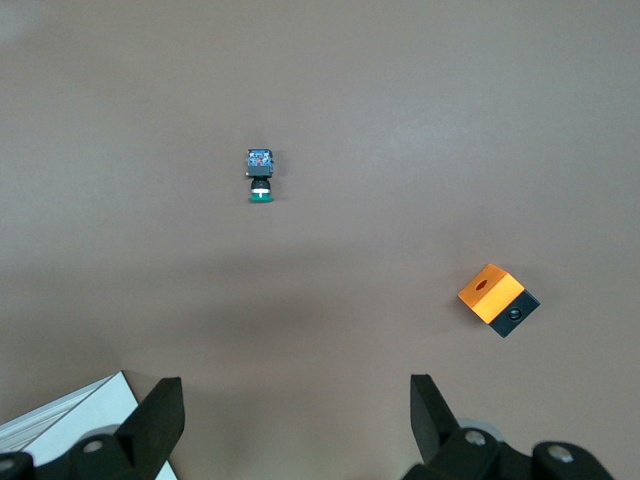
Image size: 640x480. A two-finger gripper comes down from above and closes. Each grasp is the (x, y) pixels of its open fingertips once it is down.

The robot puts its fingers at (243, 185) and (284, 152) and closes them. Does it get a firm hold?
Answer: Yes

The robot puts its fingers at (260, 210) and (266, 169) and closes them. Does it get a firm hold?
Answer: No

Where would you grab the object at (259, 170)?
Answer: [[245, 174], [280, 175]]

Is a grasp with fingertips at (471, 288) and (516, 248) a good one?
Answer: No

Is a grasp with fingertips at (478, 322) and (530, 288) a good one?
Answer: Yes

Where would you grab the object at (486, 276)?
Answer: [[477, 321], [517, 277]]

